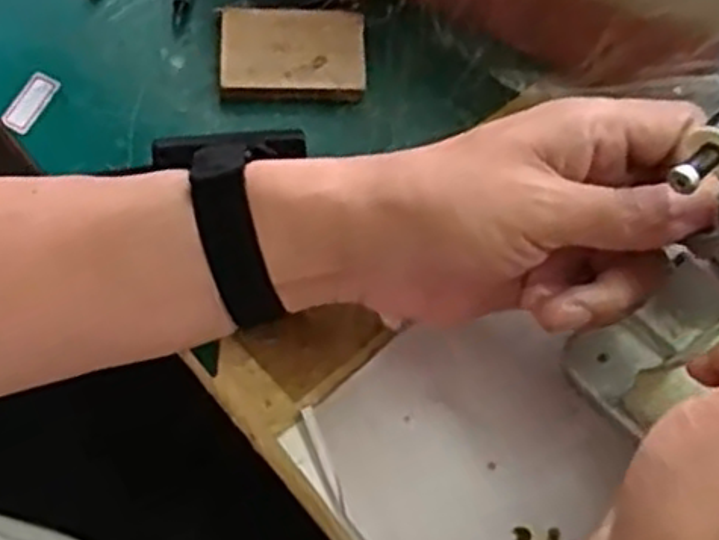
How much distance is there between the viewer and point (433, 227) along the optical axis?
0.35 meters

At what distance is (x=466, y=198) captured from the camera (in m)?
0.35

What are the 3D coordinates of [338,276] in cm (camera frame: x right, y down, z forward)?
(-0.9, 0.2, 38.0)

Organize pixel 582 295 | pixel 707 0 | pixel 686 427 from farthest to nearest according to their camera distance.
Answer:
pixel 707 0
pixel 582 295
pixel 686 427

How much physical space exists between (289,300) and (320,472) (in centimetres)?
7.4

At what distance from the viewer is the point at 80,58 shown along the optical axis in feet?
1.55

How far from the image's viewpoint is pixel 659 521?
281 millimetres

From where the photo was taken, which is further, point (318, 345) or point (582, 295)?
point (318, 345)

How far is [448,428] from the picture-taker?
1.379ft

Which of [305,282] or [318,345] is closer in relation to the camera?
[305,282]

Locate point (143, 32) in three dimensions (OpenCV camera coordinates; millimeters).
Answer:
(-113, -124, 482)

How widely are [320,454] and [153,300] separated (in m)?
0.10

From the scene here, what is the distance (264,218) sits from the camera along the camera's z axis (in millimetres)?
370

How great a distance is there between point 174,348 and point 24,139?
0.14 meters

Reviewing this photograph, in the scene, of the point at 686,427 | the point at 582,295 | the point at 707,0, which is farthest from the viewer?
the point at 707,0

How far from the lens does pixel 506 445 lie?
423 millimetres

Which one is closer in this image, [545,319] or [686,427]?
[686,427]

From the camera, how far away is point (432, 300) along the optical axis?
1.278ft

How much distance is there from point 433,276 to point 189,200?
10.0 cm

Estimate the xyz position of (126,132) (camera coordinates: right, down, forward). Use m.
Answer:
(-0.115, -0.068, 0.454)

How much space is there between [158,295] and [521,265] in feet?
0.46

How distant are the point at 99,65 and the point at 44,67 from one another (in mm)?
28

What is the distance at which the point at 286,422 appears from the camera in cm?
41.2
